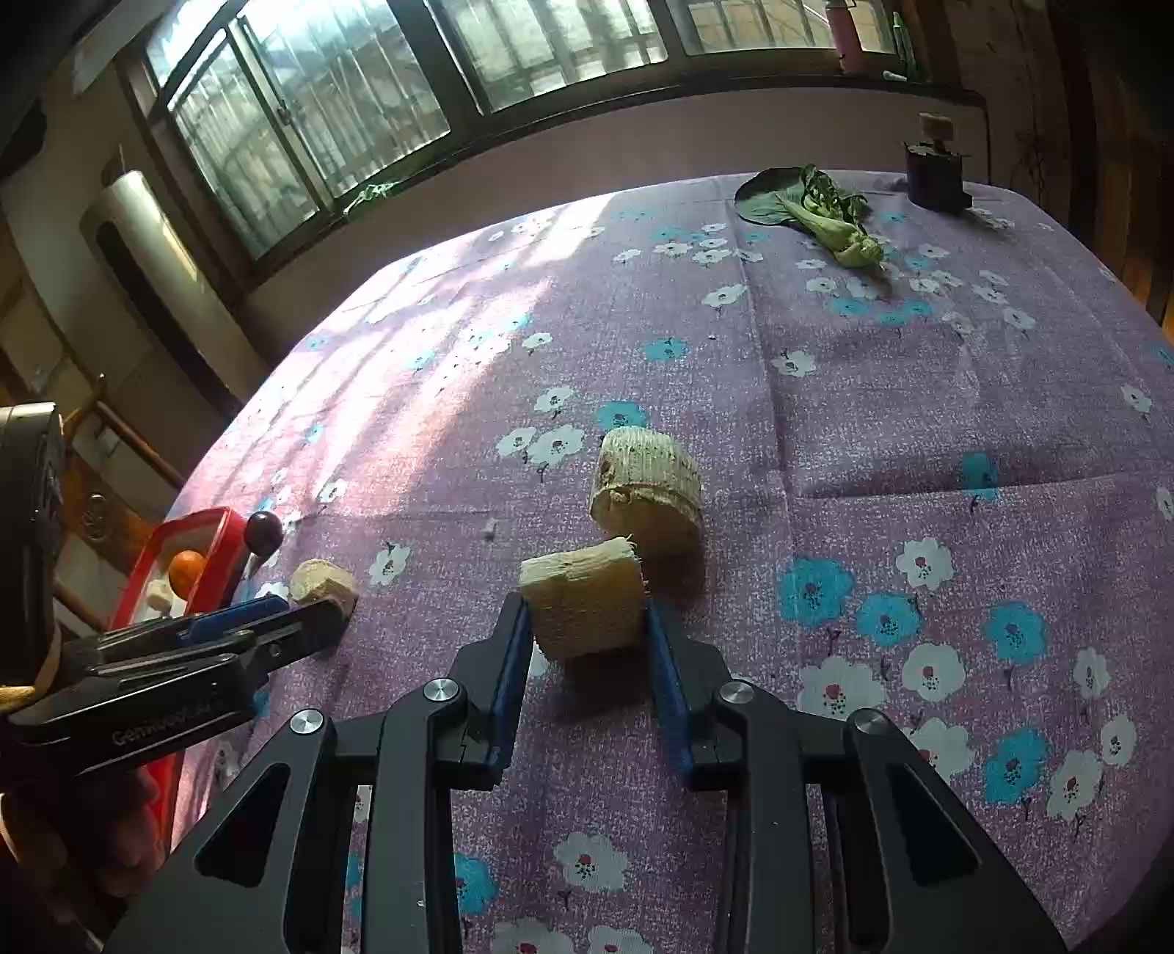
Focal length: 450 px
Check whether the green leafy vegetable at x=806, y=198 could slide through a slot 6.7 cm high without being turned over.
Yes
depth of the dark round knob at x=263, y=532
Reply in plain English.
Its depth is about 22.3 cm.
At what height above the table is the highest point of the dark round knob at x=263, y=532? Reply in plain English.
Its top is 1.8 cm up.
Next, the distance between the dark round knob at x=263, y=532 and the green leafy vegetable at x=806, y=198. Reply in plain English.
They're about 43.8 cm apart.
